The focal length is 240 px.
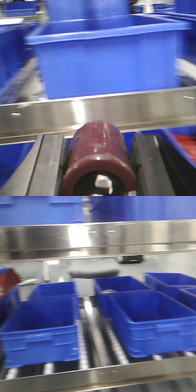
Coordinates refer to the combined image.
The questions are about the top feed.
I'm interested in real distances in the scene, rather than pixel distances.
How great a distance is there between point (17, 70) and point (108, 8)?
1.484 feet

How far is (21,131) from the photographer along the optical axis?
0.597 meters

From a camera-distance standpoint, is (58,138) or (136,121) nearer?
(58,138)

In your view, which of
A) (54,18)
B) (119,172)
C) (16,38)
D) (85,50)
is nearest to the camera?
(119,172)

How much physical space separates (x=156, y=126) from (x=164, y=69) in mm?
139

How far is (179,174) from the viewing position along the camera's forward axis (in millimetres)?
82

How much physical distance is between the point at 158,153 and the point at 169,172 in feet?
0.037

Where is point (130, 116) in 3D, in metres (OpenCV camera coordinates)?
(0.078, 0.046, 0.594)

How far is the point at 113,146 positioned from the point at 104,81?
483 mm

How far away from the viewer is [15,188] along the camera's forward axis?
0.080 m

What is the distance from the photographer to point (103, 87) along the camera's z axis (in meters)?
0.592

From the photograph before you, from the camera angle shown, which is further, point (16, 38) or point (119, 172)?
point (16, 38)

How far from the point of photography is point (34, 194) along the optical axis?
7.8 centimetres

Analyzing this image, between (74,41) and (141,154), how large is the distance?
47.3 centimetres

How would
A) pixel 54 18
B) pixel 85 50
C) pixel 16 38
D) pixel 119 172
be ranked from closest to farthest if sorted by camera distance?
1. pixel 119 172
2. pixel 85 50
3. pixel 16 38
4. pixel 54 18

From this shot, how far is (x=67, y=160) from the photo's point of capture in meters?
0.103

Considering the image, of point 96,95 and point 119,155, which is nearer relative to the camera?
point 119,155

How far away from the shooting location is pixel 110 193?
0.098 meters

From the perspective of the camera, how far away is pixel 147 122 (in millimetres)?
601

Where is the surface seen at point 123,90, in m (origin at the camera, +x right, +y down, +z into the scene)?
(0.062, -0.018, 0.598)

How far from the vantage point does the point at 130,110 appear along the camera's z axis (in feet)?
1.930

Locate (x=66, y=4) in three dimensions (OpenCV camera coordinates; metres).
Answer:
(-0.132, -0.389, 0.997)

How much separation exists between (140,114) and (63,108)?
187mm
